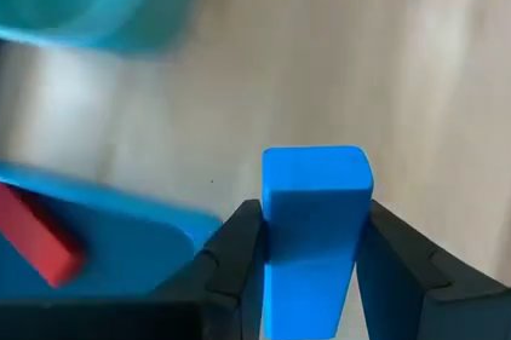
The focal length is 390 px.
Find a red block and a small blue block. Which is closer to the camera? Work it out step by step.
Red block: at (28, 232), depth ≈ 23.0 cm
Small blue block: at (316, 192), depth ≈ 8.4 cm
Compare the depths: 8.4 < 23.0
Answer: small blue block
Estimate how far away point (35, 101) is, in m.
0.25
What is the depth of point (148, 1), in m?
0.23
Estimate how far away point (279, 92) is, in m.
0.22
